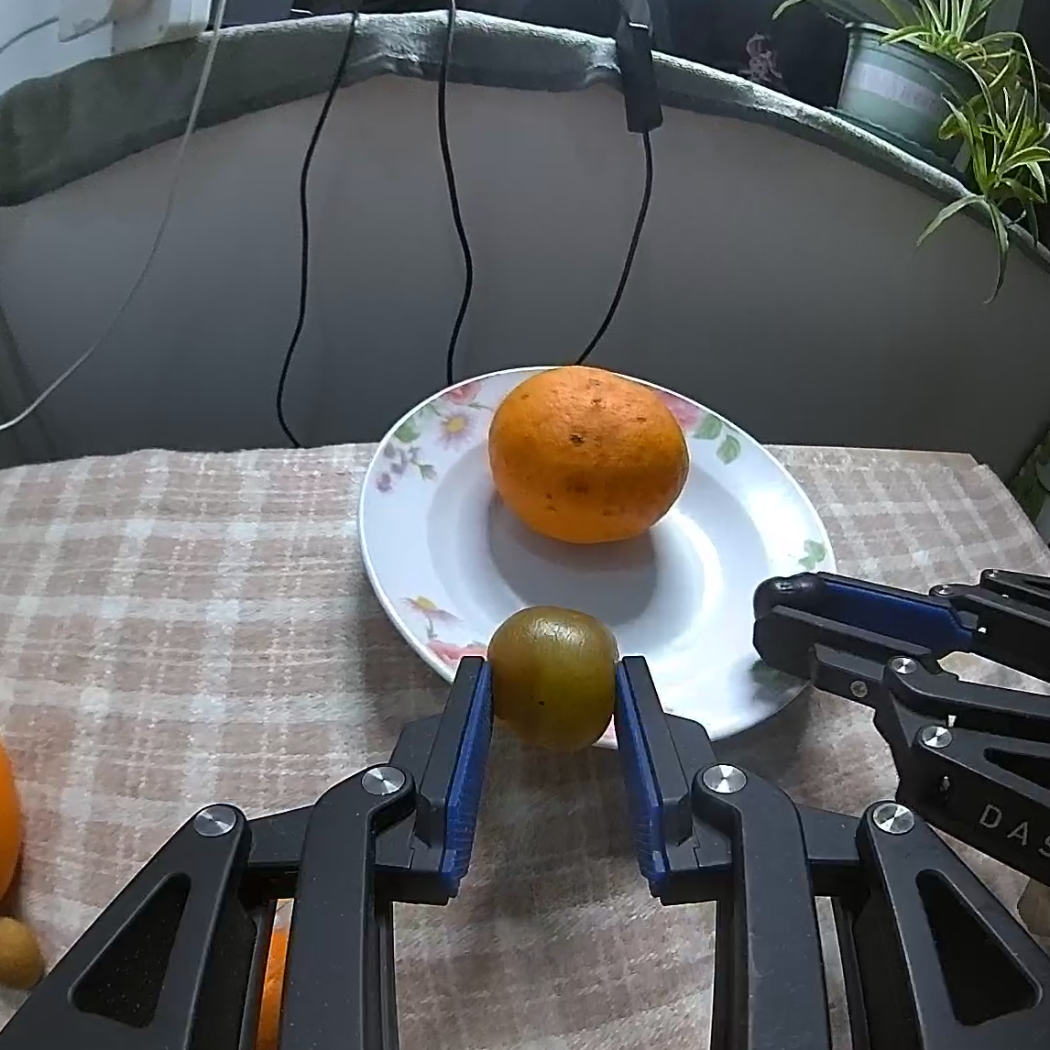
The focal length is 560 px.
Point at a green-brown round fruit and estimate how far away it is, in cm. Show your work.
Pixel: (552, 657)
Endpoints: (547, 747), (555, 606)
Size in the image = √((555 - 547)² + (747 - 606)²) = 141 px
True size ≈ 3.1 cm
Distance = focal length · true size / size in the image = 560 · 3.1 / 141 = 12.3 cm
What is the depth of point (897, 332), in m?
0.414
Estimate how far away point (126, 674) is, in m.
0.149
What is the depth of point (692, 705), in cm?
15.8
